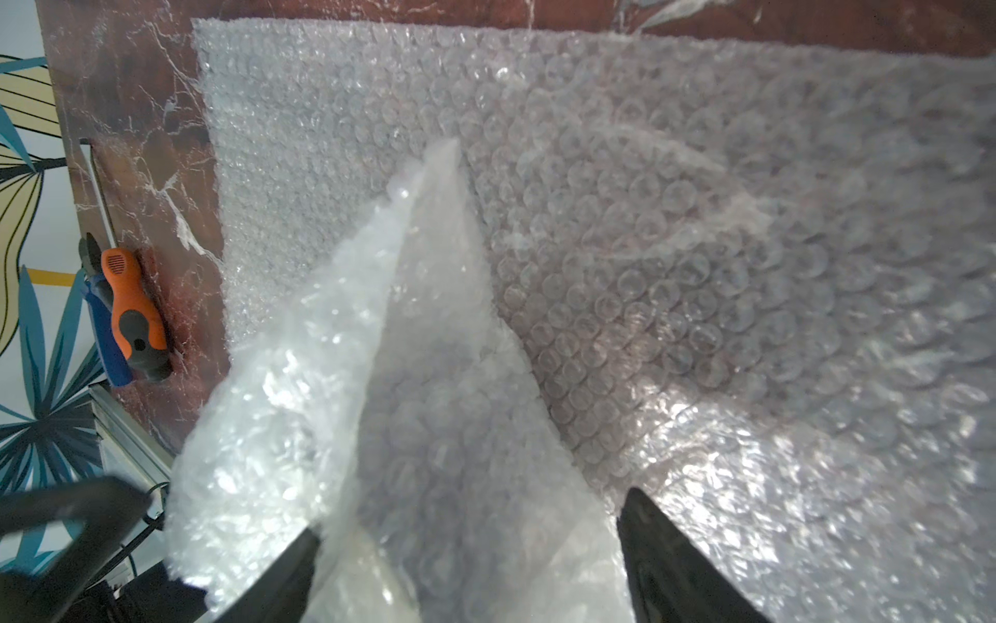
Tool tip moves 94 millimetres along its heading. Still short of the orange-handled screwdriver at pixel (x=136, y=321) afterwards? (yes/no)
yes
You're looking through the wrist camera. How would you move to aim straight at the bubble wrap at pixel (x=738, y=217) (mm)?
right by 73 millimetres, up by 64 millimetres
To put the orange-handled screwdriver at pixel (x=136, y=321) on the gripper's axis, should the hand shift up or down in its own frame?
down
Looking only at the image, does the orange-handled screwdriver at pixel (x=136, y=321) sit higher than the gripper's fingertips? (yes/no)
yes
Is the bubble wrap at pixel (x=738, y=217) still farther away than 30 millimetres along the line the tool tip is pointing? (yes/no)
yes
